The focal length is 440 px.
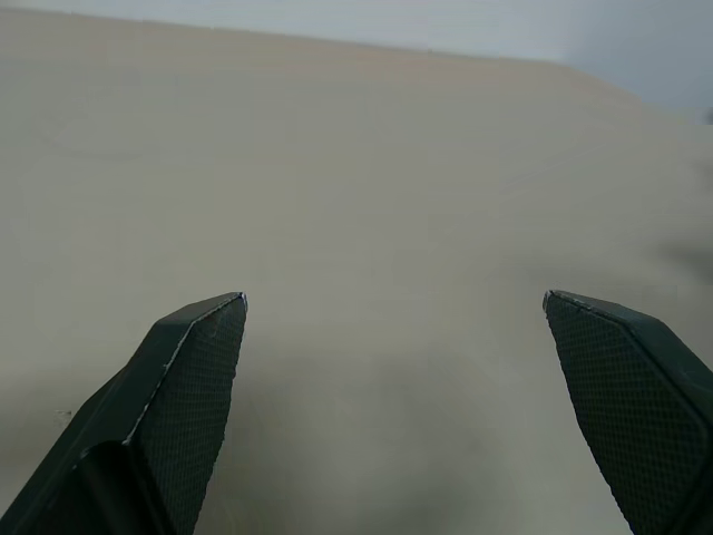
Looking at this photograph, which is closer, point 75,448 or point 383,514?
point 75,448

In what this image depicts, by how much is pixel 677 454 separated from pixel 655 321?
23 mm

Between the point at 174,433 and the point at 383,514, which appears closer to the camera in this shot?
the point at 174,433

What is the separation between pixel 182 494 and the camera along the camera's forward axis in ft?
0.22

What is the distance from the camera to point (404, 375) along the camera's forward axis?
0.493 ft

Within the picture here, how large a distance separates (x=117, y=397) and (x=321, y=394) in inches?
3.27

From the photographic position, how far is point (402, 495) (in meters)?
0.11

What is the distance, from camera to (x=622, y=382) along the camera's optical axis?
0.07 meters

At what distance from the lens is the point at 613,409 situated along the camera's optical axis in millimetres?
76

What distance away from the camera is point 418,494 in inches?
4.44

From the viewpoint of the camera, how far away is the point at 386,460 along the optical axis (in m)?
0.12

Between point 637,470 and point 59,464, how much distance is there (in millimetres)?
84

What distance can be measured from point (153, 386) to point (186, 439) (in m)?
0.01

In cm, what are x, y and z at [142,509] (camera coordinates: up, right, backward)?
(-3.3, -3.0, -6.0)

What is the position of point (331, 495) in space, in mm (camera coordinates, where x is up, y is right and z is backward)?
(-58, -6, -112)

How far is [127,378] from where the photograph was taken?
0.210 feet

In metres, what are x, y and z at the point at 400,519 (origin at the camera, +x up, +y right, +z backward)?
(-0.061, 0.011, -0.107)

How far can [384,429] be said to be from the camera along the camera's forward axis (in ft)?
0.44

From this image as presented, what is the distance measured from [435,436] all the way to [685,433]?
78 millimetres
